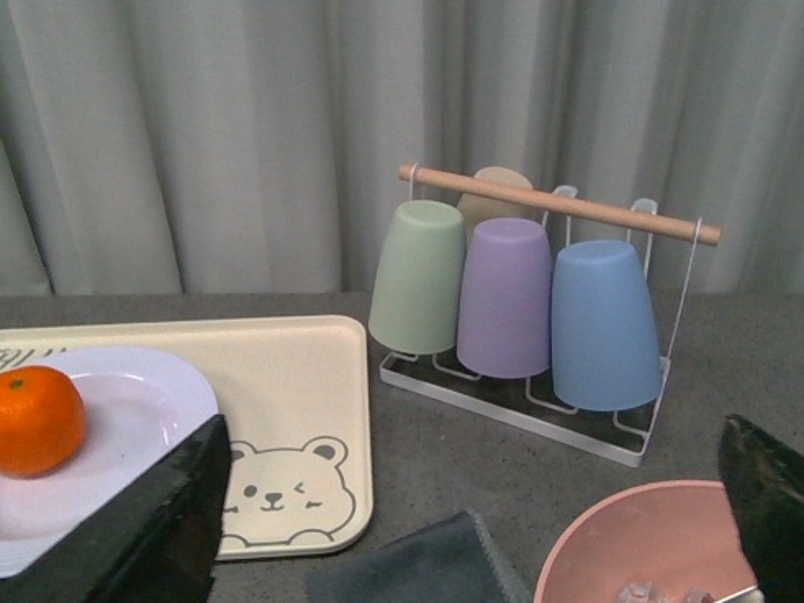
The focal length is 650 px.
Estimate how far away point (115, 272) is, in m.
0.700
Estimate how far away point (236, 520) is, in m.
0.451
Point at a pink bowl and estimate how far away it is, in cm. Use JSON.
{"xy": [667, 534], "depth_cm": 36.4}
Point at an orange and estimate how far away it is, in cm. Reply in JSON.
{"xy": [27, 423], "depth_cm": 45.3}
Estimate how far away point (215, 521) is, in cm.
9.4
